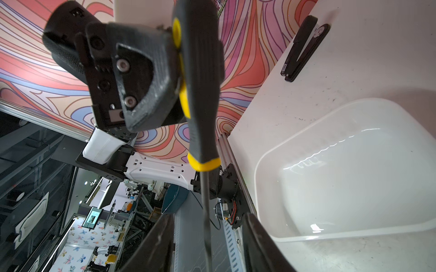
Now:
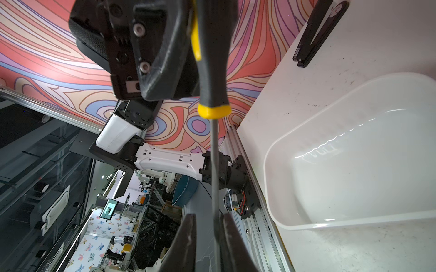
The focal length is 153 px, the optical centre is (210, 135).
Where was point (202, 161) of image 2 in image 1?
[194, 172]
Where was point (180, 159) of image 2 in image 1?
[171, 169]
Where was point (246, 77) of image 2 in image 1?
[237, 87]
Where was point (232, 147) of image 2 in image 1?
[223, 155]
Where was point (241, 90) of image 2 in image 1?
[231, 99]
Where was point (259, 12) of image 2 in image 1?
[249, 27]
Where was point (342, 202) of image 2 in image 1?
[327, 213]
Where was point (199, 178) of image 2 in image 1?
[190, 188]
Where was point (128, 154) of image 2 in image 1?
[118, 165]
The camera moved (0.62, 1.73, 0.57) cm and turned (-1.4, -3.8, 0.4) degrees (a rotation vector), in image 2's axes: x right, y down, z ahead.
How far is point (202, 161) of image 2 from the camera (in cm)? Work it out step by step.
Match in image 1: (194, 172)
Lens distortion: small
Corrected for the turn = (194, 172) rotated by (1.4, 3.8, -0.4) degrees = (205, 168)
Shift in y = 168 - 161 = 7 px, too small to triangulate
Depth ≈ 43.8 cm
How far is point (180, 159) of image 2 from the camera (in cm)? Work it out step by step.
Match in image 1: (171, 169)
Lens distortion: small
Corrected for the turn = (171, 169) rotated by (1.4, 3.8, -0.4) degrees = (182, 165)
Shift in y = 165 - 159 = 6 px, too small to triangulate
Depth ≈ 43.6 cm
